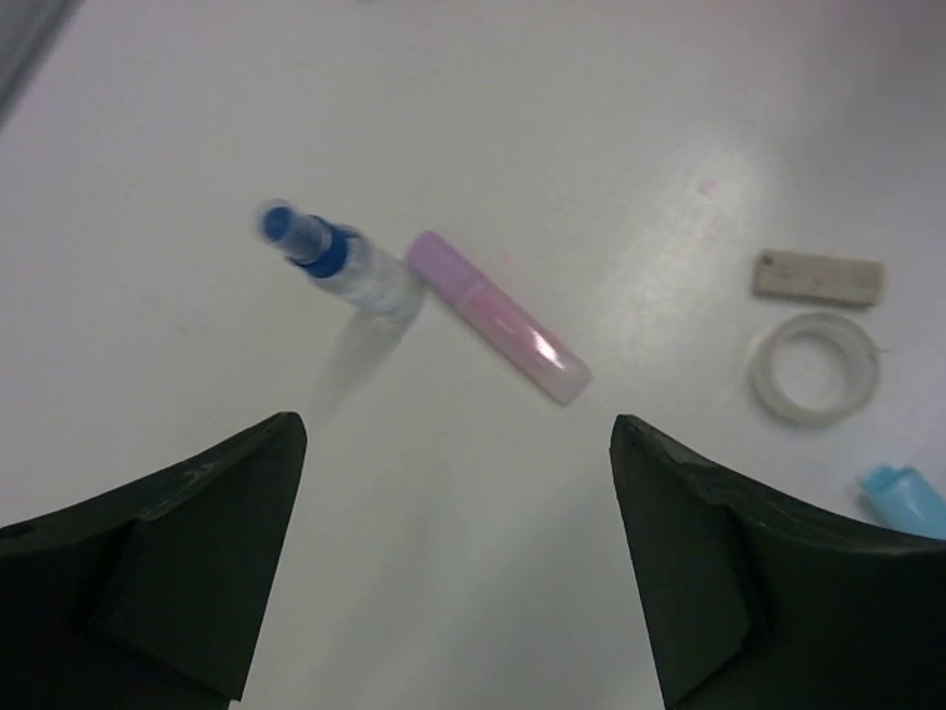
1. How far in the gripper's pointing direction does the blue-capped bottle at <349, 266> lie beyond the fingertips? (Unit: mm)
100 millimetres
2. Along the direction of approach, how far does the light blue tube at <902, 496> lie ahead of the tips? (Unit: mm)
33 millimetres
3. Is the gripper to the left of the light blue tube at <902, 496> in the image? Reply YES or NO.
YES
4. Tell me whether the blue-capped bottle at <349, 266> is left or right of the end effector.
left
